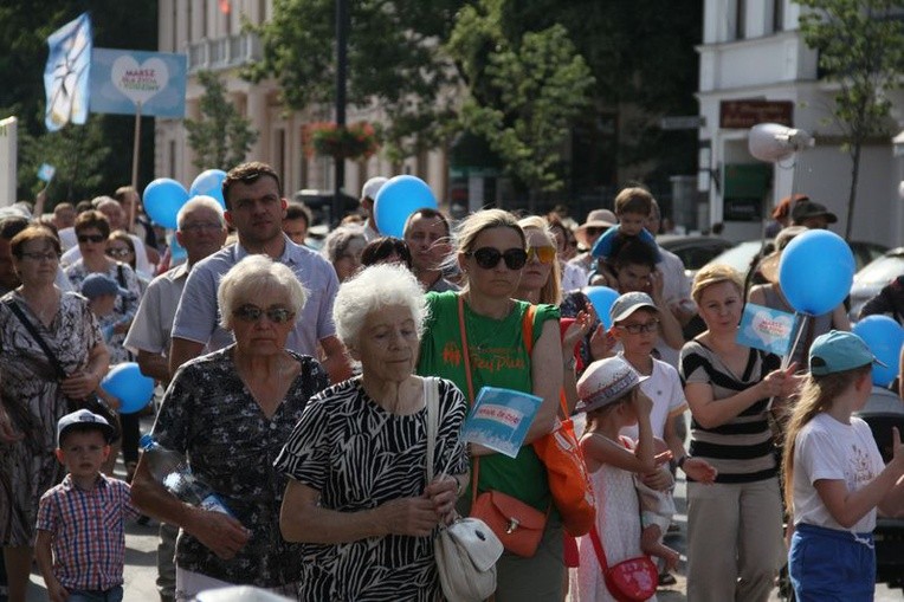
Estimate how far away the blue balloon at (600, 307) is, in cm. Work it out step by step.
Opposite edges: (586, 286), (609, 329)
Physical span: about 24.5 cm
Span in the image = sqrt((609 - 586)^2 + (329 - 286)^2) = 49 px
Focal length: about 3220 px
Depth = focal length * physical span / span in the image = 3220 * 24.5 / 49 = 1610.0 cm
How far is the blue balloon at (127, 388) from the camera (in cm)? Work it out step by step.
Opposite edges: (114, 365), (145, 409)
Physical span: about 30.1 cm
Span in the image = sqrt((145 - 114)^2 + (409 - 365)^2) = 54 px
Depth = focal length * physical span / span in the image = 3220 * 30.1 / 54 = 1794.9 cm
